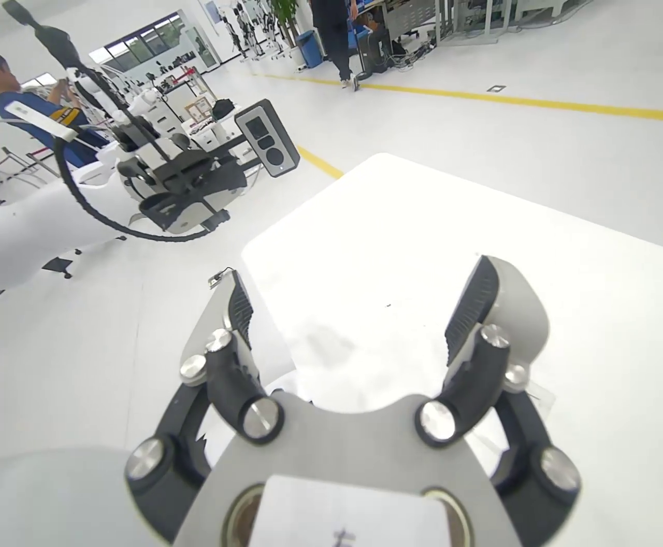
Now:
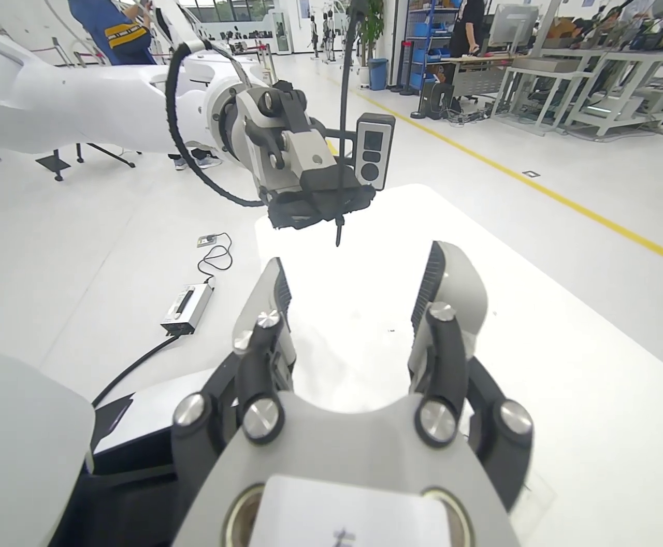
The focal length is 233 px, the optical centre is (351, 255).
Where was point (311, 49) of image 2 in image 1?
[237, 52]
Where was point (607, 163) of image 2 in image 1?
[572, 44]
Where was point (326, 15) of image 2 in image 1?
[237, 10]
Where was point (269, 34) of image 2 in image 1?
[191, 54]
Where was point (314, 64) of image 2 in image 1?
[246, 66]
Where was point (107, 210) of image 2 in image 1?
[121, 286]
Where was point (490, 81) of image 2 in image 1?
[423, 7]
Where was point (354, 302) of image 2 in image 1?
[346, 291]
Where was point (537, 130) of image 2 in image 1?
[489, 39]
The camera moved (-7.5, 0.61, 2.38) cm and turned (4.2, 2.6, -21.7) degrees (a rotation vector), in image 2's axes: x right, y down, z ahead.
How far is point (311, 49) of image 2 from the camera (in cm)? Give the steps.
Match in image 1: (237, 52)
Lens distortion: small
Corrected for the turn = (237, 52) rotated by (-4.2, -2.6, 21.7) degrees = (308, 50)
Disparity in x = 308 − 311 = -3 px, too small to triangulate
Depth ≈ 615.3 cm
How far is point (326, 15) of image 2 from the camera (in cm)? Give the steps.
Match in image 1: (237, 10)
Lens distortion: small
Corrected for the turn = (237, 10) rotated by (-4.2, -2.6, 21.7) degrees = (324, 16)
Disparity in x = 324 − 326 = -2 px, too small to triangulate
Depth ≈ 558.8 cm
